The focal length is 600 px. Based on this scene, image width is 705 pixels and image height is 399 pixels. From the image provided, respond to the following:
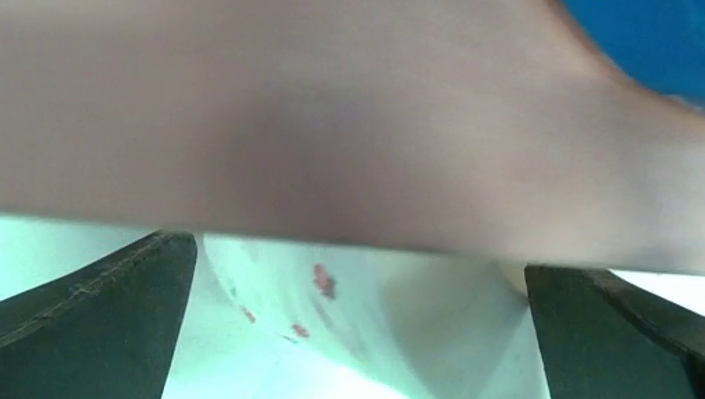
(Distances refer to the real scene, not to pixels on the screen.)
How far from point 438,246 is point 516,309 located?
0.09m

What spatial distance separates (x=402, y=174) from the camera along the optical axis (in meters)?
0.07

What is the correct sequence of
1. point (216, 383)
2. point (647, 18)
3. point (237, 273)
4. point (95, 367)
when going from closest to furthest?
point (647, 18) < point (95, 367) < point (237, 273) < point (216, 383)

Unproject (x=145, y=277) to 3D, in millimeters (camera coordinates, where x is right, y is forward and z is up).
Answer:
(-42, 124, -16)

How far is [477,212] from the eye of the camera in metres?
0.07

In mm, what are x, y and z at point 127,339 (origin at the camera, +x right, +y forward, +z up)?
(-42, 115, -26)

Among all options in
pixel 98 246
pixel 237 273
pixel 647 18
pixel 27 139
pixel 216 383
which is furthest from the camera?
pixel 216 383

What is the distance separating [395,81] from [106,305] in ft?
0.23

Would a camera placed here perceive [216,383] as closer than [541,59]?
No

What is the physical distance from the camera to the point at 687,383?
0.232ft

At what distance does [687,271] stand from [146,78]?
8.3 centimetres

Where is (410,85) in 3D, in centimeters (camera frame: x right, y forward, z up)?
(0.6, 6.4, 1.2)

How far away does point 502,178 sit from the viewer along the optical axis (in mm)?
71

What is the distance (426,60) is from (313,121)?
15mm

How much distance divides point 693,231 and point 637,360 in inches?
0.88

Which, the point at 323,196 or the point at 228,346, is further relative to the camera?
the point at 228,346

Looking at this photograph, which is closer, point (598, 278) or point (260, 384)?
point (598, 278)

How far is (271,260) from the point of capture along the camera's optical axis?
0.17 m

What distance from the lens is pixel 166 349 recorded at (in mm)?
136

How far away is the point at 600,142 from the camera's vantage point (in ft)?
0.26

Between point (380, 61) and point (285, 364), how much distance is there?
0.744 ft

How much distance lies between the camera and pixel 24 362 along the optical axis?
0.272 ft

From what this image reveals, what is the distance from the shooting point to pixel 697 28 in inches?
2.54
